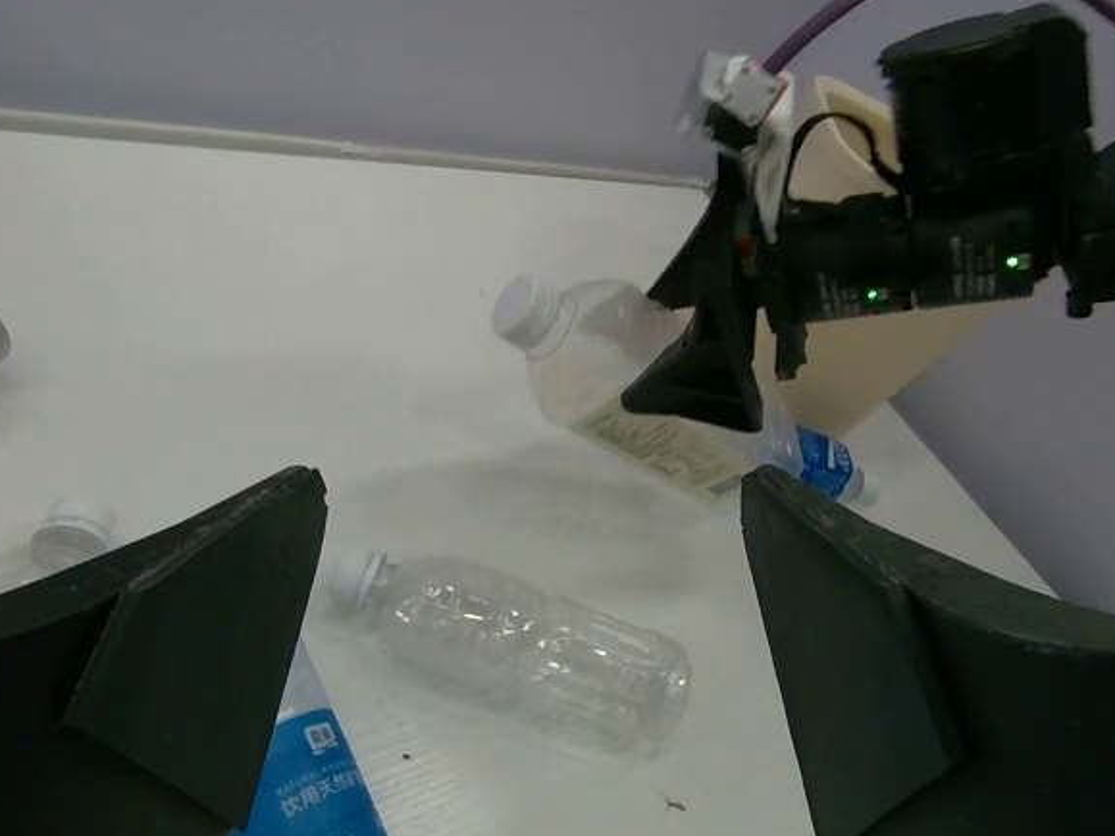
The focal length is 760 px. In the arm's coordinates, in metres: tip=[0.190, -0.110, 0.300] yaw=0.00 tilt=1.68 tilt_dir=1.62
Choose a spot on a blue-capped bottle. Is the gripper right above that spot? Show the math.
Blue-capped bottle: at (314, 798)
Going straight down, the gripper lands at: (311, 824)
Error right in the image ≈ -0.001 m
Error up in the image ≈ 0.010 m
Image right, in the arm's axes = (cos(yaw), sin(yaw)) = (cos(0.00), sin(0.00)) = (1.000, 0.000)
Image up, in the arm's axes = (-sin(yaw), cos(yaw)) = (0.000, 1.000)
Move = error right × image right + error up × image up = -0.001 × (1.000, 0.000) + 0.010 × (0.000, 1.000) = (-0.001, 0.010) m
New position = tip + move = (0.190, -0.110) + (-0.001, 0.010) = (0.189, -0.100) m
Distance to move = √((-0.001)² + 0.010²) = 0.010 m
Lined up (within 0.02 m)? 0.010 < 0.02, so yes
